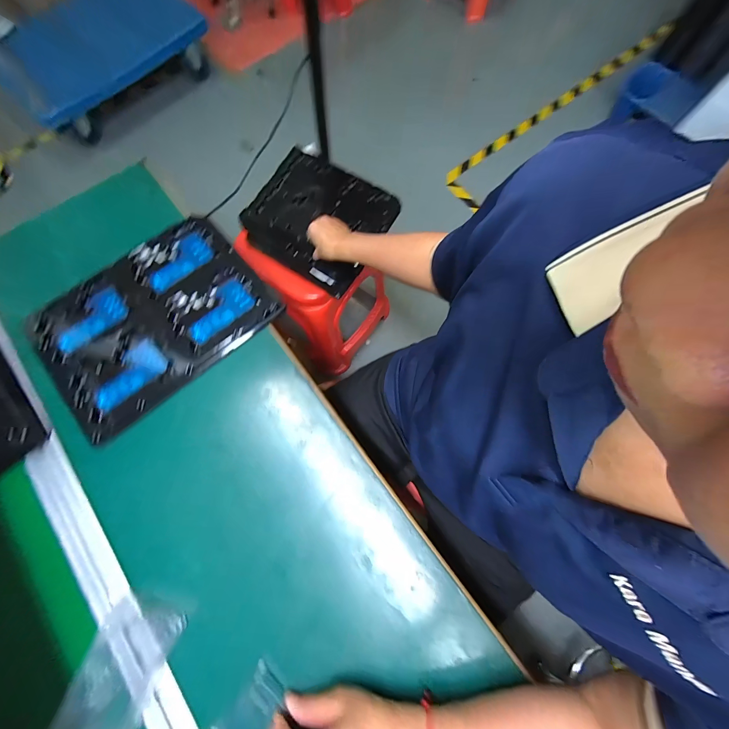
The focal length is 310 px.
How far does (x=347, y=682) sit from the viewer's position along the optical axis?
0.315m

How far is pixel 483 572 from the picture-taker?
0.503 metres

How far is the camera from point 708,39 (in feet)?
3.378

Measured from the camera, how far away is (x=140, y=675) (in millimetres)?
322

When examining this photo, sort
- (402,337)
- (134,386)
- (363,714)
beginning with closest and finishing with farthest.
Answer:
1. (363,714)
2. (134,386)
3. (402,337)

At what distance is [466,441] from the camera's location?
27.8 cm

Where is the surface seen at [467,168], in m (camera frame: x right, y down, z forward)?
(0.449, -0.858, 1.340)

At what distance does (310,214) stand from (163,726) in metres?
0.791

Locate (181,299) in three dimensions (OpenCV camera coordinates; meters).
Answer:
(-0.255, -0.090, 0.427)

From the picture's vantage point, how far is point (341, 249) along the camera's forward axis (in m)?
0.565

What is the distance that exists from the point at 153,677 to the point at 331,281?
0.645m

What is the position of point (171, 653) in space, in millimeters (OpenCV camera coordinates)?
(-205, 307, 326)

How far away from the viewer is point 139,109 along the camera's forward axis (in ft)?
4.539

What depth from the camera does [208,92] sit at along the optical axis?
139.4 cm

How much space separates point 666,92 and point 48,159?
261.3cm

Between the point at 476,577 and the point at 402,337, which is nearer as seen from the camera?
the point at 476,577

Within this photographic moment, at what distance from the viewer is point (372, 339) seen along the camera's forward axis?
116.3cm

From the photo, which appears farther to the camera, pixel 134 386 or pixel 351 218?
pixel 351 218

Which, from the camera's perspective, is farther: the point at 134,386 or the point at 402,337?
the point at 402,337

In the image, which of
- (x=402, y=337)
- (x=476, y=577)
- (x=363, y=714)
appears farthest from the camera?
(x=402, y=337)

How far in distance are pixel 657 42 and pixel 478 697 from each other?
2.265m

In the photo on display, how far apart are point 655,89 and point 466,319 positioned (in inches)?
68.01

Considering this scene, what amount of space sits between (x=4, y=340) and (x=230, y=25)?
6.637ft
